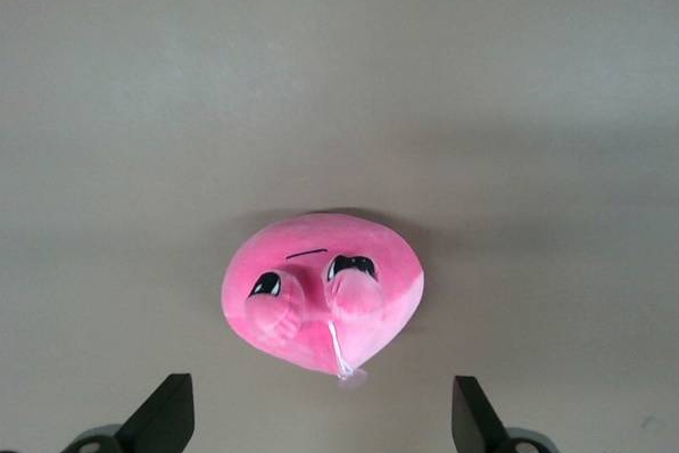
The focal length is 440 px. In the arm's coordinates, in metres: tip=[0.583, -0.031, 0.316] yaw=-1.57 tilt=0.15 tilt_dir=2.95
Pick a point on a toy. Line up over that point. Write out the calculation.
Toy: pixel (332, 287)
Spot straight below the gripper: (342, 270)
Gap right in the picture ≈ -0.007 m
Gap up in the picture ≈ -0.011 m
Picture right, in the arm's axes = (cos(yaw), sin(yaw)) = (cos(-1.57), sin(-1.57)) = (0.001, -1.000)
Picture up, in the arm's axes = (-sin(yaw), cos(yaw)) = (1.000, 0.001)
Move = gap right · picture right + gap up · picture up = -0.007 · (0.001, -1.000) + (-0.011) · (1.000, 0.001) = (-0.011, 0.007) m
Target = tip + move = (0.583, -0.031) + (-0.011, 0.007) = (0.572, -0.024) m
Length of the move = √((-0.011)² + 0.007²) = 0.013 m
Already lined up (within 0.02 m)? 0.013 < 0.02, so yes
